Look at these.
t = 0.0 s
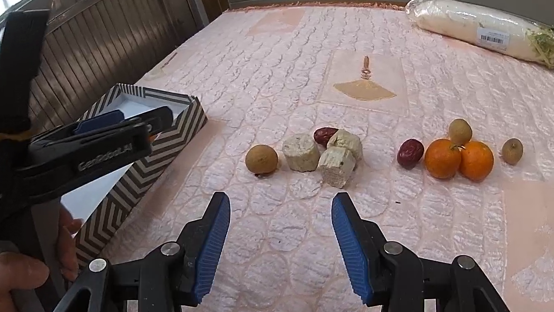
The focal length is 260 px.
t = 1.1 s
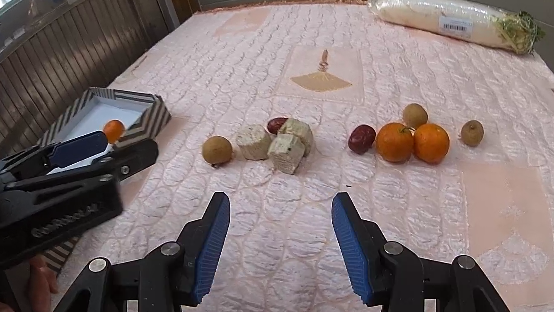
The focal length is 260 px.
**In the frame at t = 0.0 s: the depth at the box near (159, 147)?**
about 25cm

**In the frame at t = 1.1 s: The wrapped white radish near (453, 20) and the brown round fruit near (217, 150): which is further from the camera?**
the wrapped white radish

